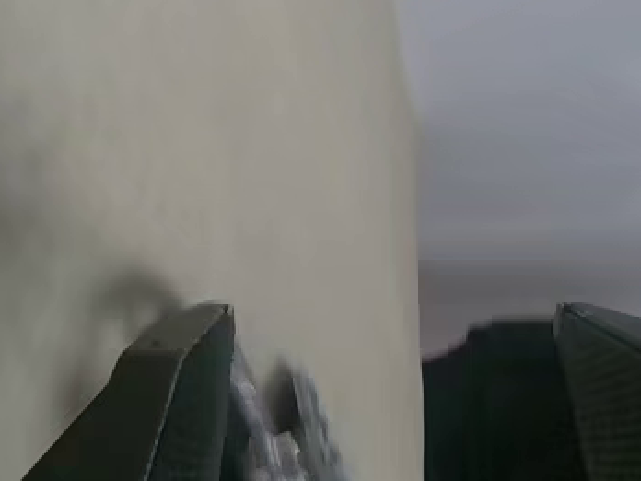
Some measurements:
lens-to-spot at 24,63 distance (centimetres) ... 13.3
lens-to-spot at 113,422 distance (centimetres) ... 7.1
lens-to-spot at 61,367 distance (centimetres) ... 12.7
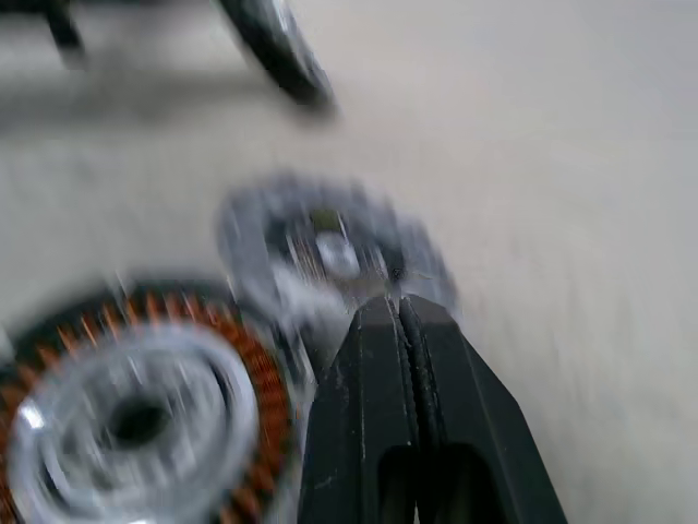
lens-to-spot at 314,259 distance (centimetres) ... 14.9
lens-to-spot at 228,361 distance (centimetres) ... 11.9
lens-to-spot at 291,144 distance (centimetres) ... 21.6
